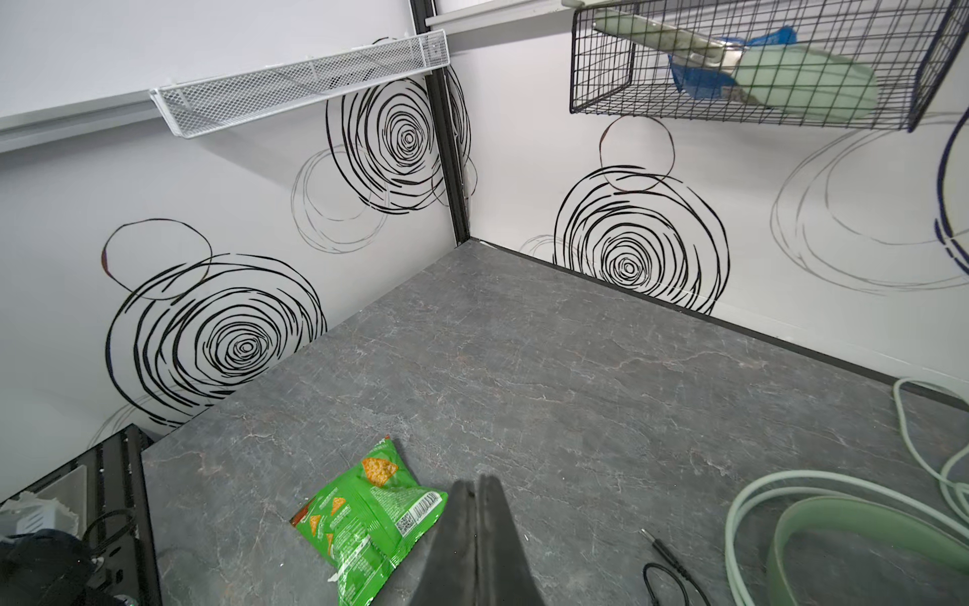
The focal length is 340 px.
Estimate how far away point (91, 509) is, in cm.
43.5
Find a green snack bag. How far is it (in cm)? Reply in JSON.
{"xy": [371, 512], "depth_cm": 33.5}
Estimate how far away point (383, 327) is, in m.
0.637
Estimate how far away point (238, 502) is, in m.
0.418
